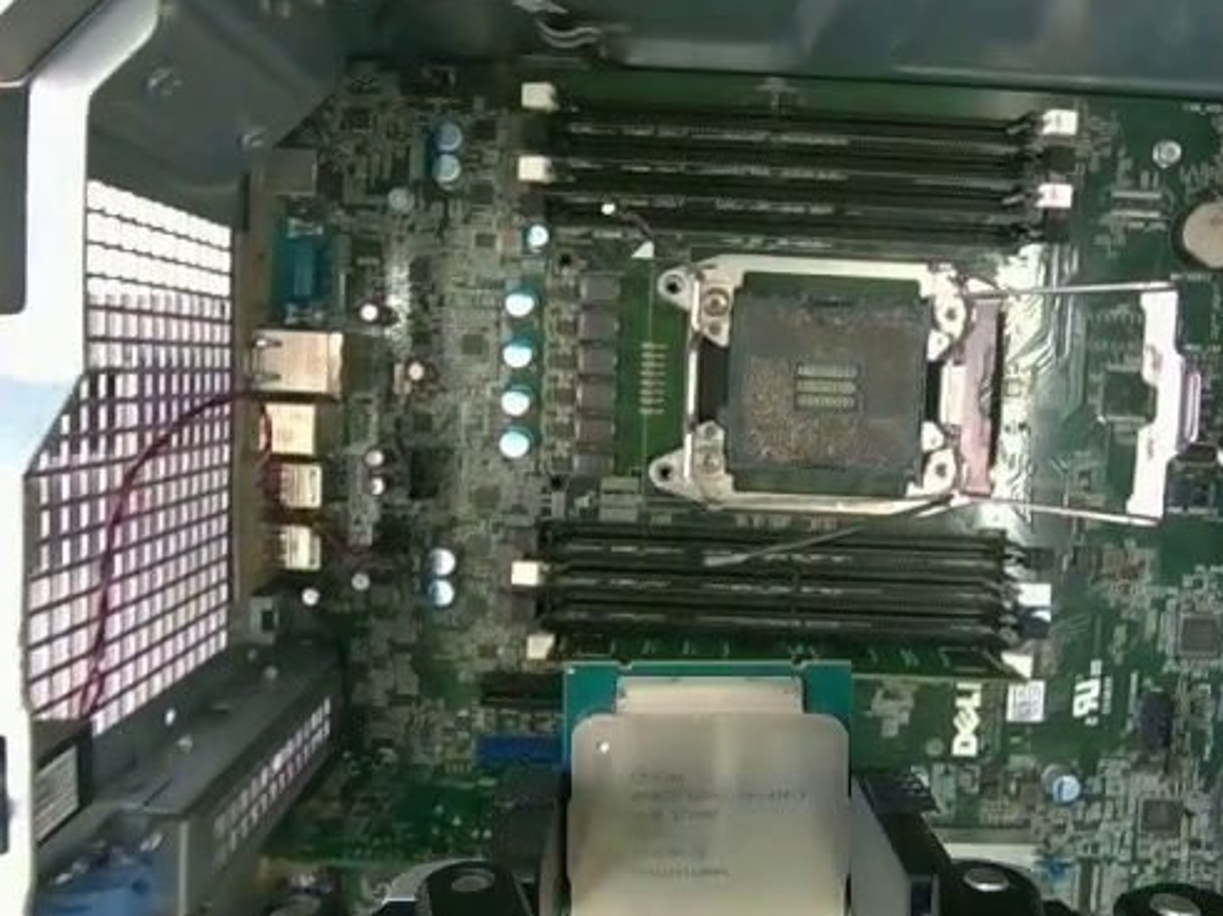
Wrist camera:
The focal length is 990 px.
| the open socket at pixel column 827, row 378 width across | 2.8 inches |
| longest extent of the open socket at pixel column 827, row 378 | 5.3 inches |
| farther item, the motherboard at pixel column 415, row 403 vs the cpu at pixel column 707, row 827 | the motherboard |
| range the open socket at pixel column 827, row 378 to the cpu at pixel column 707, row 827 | 6.8 inches |
